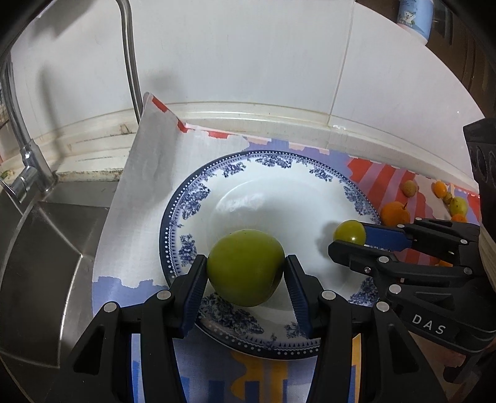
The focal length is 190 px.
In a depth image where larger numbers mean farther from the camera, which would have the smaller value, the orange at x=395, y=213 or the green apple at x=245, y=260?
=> the green apple
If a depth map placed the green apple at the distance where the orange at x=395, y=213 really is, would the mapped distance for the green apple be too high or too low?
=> too high
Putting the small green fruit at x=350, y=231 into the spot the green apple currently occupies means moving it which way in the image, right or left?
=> left
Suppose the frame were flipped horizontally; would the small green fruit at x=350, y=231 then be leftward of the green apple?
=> yes
